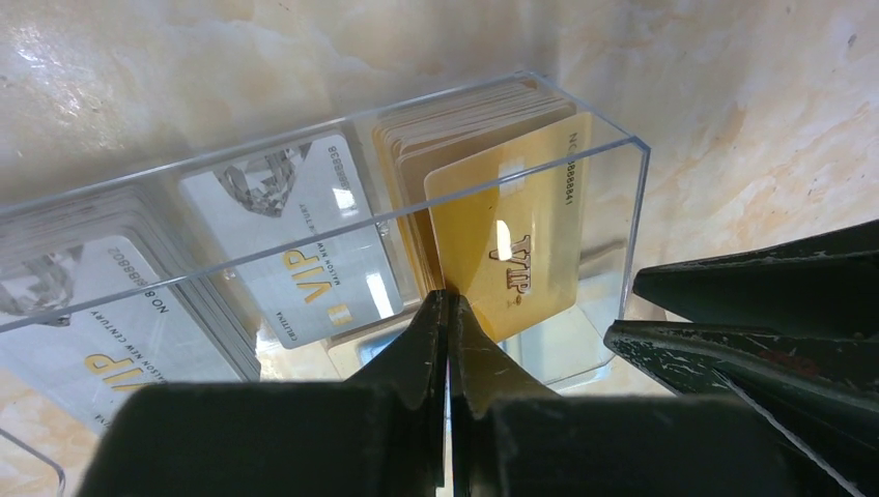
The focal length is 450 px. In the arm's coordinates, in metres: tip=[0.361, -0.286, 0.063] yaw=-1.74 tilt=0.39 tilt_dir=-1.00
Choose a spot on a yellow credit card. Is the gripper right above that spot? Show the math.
Yellow credit card: pixel (508, 230)
Spot straight below the gripper: (414, 235)
Offset right in the picture ≈ 0.020 m
Offset up in the picture ≈ 0.027 m
Picture right, in the arm's axes = (cos(yaw), sin(yaw)) = (cos(-1.74), sin(-1.74)) = (-0.168, -0.986)
Picture up, in the arm's axes = (-sin(yaw), cos(yaw)) = (0.986, -0.168)
Move = offset right × picture right + offset up × picture up = 0.020 × (-0.168, -0.986) + 0.027 × (0.986, -0.168) = (0.023, -0.024) m
New position = tip + move = (0.361, -0.286) + (0.023, -0.024) = (0.384, -0.310) m
Length of the move = √(0.023² + (-0.024)²) = 0.033 m
Lined up (within 0.02 m)? 0.033 ≥ 0.02, so no
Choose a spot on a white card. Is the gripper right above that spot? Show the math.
White card: pixel (321, 287)
Spot straight below the gripper: (414, 235)
Offset right in the picture ≈ -0.039 m
Offset up in the picture ≈ -0.014 m
Picture right, in the arm's axes = (cos(yaw), sin(yaw)) = (cos(-1.74), sin(-1.74)) = (-0.168, -0.986)
Picture up, in the arm's axes = (-sin(yaw), cos(yaw)) = (0.986, -0.168)
Move = offset right × picture right + offset up × picture up = -0.039 × (-0.168, -0.986) + (-0.014) × (0.986, -0.168) = (-0.007, 0.041) m
New position = tip + move = (0.361, -0.286) + (-0.007, 0.041) = (0.354, -0.245) m
Length of the move = √((-0.007)² + 0.041²) = 0.042 m
Lined up (within 0.02 m)? 0.042 ≥ 0.02, so no
